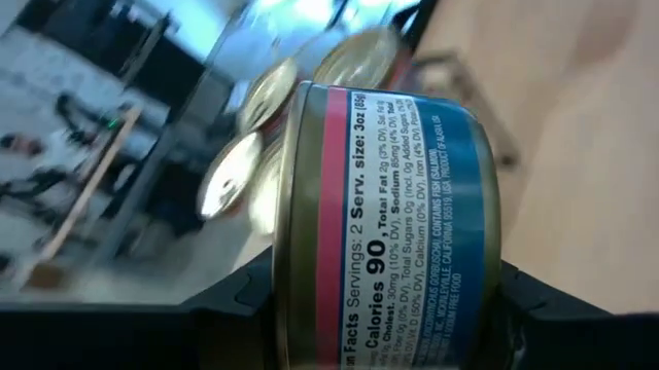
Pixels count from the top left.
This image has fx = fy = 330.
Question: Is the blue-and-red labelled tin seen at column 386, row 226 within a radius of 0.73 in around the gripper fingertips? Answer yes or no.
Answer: no

